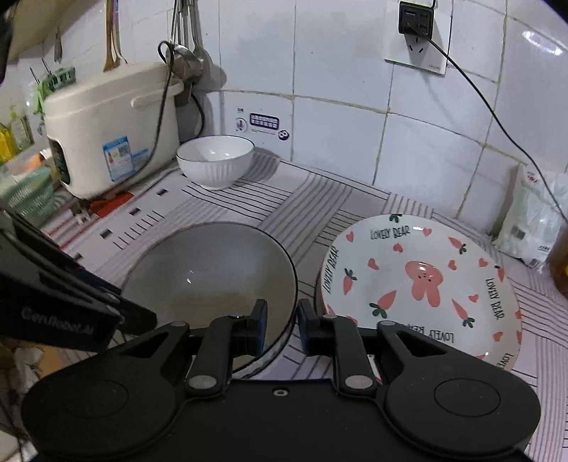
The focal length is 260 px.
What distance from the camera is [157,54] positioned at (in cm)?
43.0

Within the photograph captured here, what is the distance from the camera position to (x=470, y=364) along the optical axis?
5.5cm

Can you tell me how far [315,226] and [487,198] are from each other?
273 millimetres

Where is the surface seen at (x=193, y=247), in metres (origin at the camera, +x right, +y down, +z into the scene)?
(-0.061, 0.000, 0.181)

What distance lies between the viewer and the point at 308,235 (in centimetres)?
31.2

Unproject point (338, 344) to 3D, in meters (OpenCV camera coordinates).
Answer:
(0.018, 0.030, 0.077)

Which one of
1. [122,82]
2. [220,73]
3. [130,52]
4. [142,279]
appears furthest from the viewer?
[130,52]

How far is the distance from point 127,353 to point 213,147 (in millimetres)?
398

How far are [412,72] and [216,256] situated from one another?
0.335 metres

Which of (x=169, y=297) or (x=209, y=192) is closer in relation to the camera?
(x=169, y=297)

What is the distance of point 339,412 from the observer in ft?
0.158

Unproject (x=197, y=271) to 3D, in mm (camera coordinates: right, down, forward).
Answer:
(-58, 17, 183)

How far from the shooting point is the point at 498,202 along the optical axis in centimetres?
29.4

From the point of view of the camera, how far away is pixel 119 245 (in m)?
0.300

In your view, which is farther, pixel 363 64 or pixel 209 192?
pixel 209 192

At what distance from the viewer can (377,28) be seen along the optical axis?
0.802ft

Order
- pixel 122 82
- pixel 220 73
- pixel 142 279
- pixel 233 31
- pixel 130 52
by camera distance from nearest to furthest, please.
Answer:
1. pixel 142 279
2. pixel 122 82
3. pixel 233 31
4. pixel 220 73
5. pixel 130 52

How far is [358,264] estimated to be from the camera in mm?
239

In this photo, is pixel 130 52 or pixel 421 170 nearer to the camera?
pixel 421 170

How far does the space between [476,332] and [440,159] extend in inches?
9.92

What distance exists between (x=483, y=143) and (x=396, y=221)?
7.73 inches

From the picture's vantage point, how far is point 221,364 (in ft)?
0.212

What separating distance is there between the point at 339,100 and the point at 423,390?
39.3 centimetres
